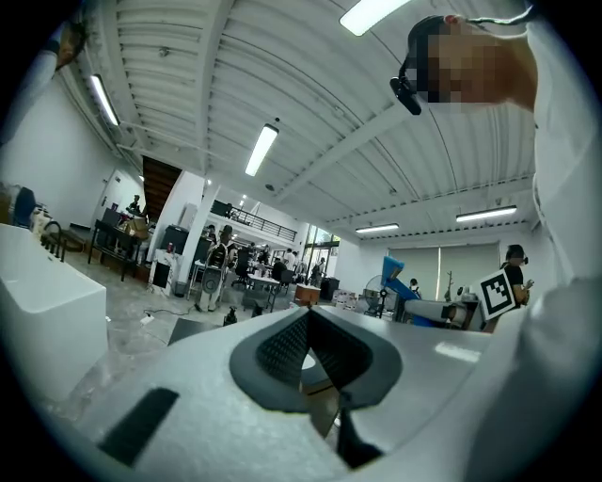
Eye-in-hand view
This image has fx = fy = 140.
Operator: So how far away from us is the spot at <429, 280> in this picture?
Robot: Maybe 343.3 centimetres.
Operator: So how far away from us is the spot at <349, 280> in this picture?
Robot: Maybe 526.5 centimetres.
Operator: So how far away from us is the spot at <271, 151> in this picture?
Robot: Maybe 215.9 centimetres.
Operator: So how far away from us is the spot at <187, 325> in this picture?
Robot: Maybe 51.2 centimetres.
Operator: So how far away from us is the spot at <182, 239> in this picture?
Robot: Maybe 260.6 centimetres.
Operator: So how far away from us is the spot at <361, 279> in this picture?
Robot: Maybe 497.6 centimetres.
